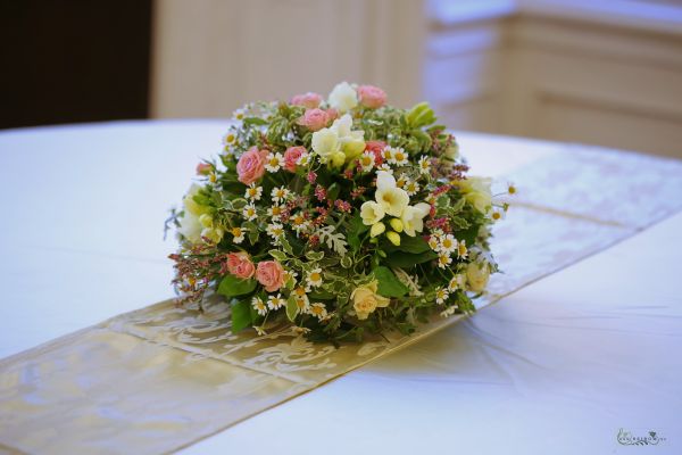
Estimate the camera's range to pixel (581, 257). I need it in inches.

63.9 in

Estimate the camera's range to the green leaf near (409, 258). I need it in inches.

50.5 in

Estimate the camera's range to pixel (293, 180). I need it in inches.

52.0 in

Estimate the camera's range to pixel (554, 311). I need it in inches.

56.6 in

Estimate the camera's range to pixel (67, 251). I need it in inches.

61.5 in

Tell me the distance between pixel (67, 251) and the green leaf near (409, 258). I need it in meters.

0.449 m

